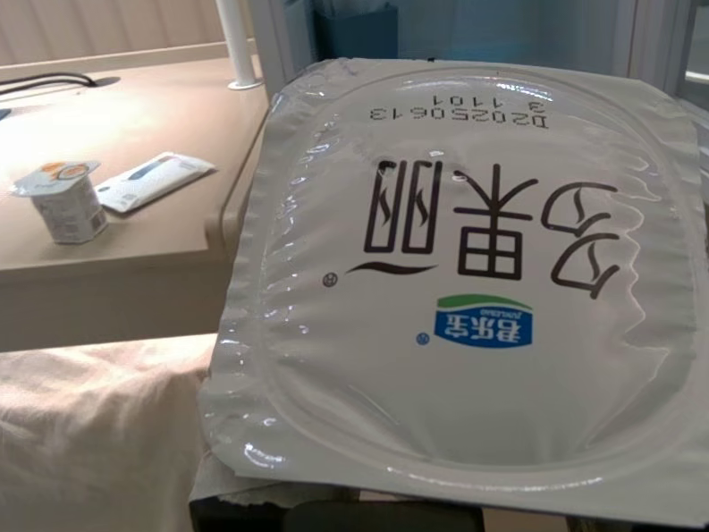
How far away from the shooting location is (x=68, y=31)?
110.7 centimetres

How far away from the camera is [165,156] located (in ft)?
2.321

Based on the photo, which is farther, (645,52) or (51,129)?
(51,129)

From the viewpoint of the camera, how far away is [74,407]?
0.846m

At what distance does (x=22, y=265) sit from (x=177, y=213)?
141 millimetres

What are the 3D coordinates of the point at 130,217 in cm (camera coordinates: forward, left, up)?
(59.8, 22.3, 4.8)

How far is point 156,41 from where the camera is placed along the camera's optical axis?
3.646 ft

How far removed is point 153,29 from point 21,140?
1.242 ft

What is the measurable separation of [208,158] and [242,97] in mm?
223

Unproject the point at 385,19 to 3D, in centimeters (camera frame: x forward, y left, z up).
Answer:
(67.3, -3.7, 28.7)

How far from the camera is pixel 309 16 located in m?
0.654

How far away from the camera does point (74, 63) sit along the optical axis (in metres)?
1.130

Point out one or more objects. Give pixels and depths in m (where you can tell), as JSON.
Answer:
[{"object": "open fridge", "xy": [451, 4], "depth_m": 0.735}, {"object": "cup", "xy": [468, 355]}]

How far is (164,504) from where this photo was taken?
2.750 feet

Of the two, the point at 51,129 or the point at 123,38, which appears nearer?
the point at 51,129

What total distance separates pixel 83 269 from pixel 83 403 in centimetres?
38.1

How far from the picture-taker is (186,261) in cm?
53.7

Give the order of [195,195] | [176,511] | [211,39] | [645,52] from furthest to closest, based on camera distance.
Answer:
[211,39] → [176,511] → [195,195] → [645,52]
